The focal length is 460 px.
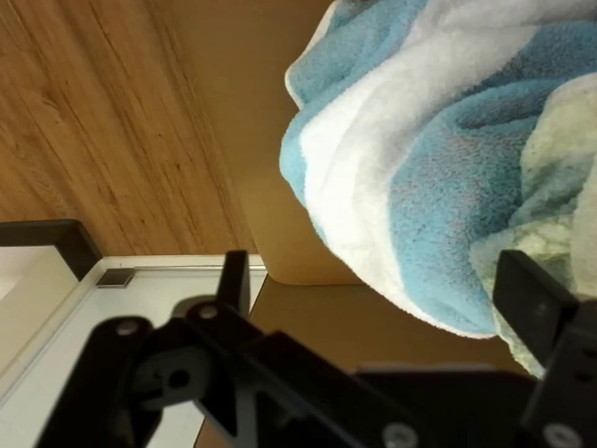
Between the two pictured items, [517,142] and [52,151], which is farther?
[52,151]

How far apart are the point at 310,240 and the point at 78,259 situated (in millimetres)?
1047

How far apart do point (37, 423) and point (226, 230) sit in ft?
1.982

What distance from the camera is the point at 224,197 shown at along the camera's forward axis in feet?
3.624

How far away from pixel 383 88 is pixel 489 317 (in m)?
0.122

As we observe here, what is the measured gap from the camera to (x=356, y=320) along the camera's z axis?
46.1 centimetres

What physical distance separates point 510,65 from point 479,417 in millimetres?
193

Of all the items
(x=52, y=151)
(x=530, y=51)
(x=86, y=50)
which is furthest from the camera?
(x=52, y=151)

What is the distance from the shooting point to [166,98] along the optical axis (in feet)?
3.187

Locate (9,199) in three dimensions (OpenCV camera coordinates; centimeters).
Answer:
(-84.5, -7.2, 132.0)

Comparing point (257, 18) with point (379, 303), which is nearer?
point (257, 18)

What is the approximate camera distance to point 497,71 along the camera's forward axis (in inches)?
8.83

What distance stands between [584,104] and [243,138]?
28.4 cm

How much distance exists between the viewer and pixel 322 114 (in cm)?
26.6

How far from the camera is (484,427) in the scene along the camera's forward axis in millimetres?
82

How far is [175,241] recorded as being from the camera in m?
1.242

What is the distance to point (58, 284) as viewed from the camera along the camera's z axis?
1.235 metres

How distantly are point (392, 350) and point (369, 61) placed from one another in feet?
0.873

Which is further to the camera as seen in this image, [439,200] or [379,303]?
[379,303]

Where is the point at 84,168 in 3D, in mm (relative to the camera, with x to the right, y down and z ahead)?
(-549, -143, 1164)

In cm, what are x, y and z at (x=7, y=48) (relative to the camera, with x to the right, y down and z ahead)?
(-64.4, -38.7, 100.1)

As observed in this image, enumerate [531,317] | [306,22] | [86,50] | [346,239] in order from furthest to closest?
[86,50]
[306,22]
[346,239]
[531,317]

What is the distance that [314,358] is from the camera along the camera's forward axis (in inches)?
3.58
